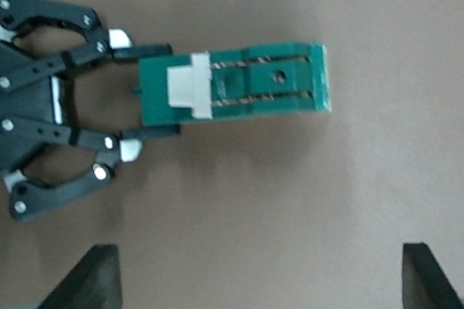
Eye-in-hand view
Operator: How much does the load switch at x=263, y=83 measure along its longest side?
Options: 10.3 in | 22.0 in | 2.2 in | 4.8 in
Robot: 4.8 in
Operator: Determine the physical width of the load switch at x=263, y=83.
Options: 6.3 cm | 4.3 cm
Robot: 4.3 cm
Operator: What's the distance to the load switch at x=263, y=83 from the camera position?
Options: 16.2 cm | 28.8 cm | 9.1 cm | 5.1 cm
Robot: 28.8 cm
